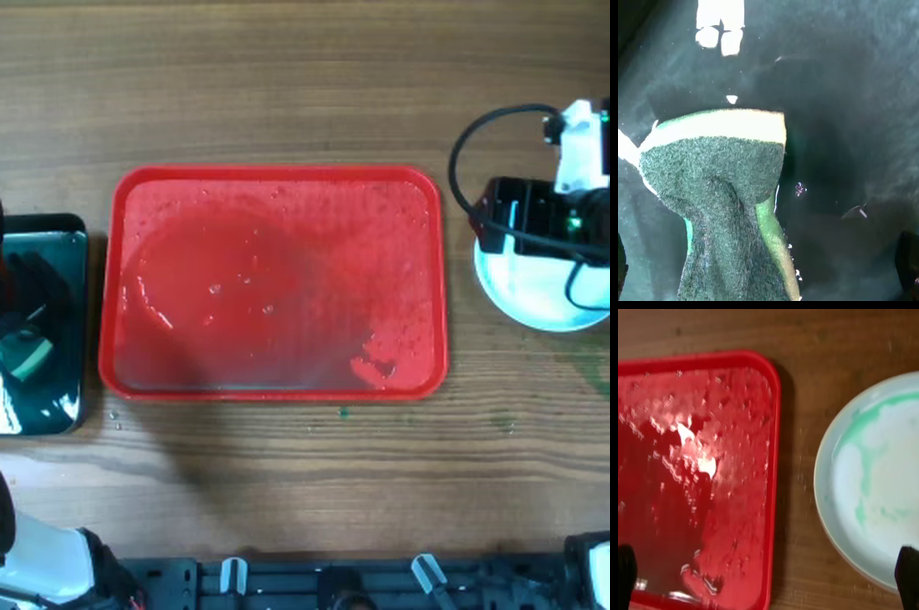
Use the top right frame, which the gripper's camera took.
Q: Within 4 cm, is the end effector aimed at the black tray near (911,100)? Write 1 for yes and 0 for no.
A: 0
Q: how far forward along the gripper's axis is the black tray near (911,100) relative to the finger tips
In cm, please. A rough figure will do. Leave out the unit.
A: 4
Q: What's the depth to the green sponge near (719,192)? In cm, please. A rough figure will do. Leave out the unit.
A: 10
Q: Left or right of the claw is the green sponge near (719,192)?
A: left
